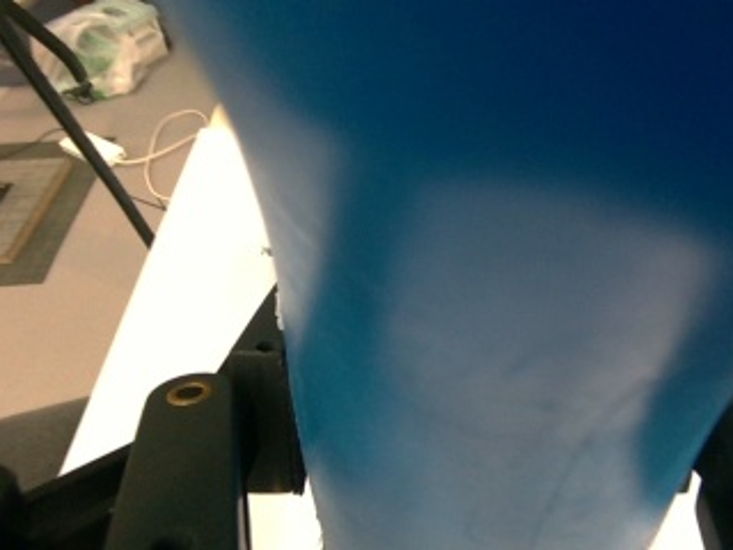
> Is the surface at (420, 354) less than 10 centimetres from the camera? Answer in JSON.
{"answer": true}
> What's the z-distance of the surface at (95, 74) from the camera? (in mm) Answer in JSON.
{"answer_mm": 1734}
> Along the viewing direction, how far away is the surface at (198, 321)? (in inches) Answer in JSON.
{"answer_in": 12.8}
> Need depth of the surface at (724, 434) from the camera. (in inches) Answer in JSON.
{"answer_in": 2.5}
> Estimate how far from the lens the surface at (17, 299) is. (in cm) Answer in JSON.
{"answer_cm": 119.2}
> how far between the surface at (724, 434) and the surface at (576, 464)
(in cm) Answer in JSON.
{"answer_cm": 2.2}
